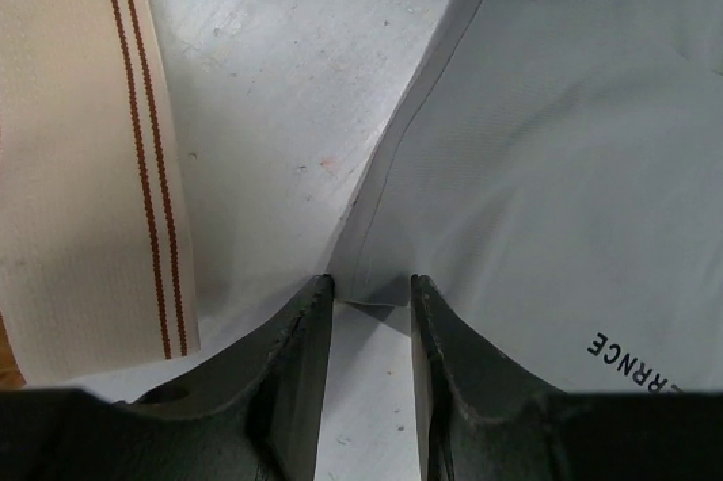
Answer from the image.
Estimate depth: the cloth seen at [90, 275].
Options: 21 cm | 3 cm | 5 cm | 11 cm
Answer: 11 cm
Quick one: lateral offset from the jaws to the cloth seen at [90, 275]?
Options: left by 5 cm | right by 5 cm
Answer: left by 5 cm
